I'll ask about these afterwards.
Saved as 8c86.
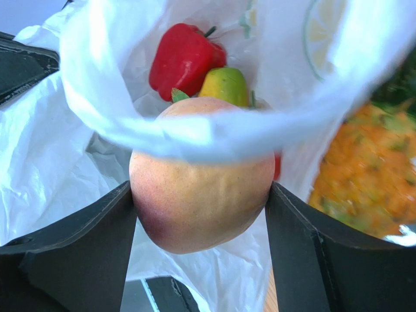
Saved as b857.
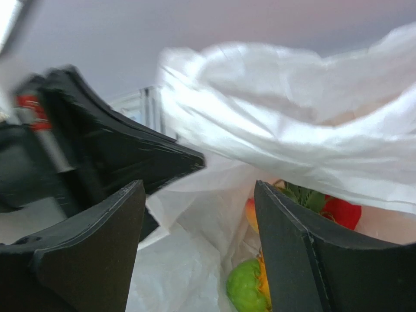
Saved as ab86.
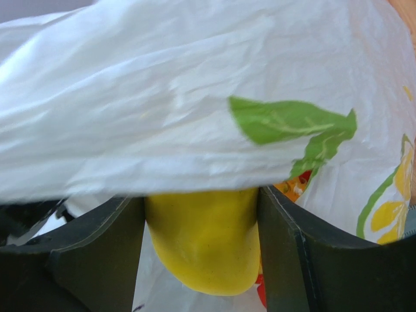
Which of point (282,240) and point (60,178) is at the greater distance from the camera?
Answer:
point (60,178)
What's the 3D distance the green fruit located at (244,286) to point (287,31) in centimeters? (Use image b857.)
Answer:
43.0
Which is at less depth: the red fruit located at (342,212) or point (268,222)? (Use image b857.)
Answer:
point (268,222)
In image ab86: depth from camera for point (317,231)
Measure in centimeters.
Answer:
8.2
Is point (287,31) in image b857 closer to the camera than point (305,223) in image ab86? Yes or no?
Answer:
no
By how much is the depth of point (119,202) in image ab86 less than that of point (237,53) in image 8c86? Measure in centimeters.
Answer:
22.9
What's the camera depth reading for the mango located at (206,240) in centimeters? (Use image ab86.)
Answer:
13.0
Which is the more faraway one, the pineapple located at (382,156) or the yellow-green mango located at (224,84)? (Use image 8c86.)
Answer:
yellow-green mango
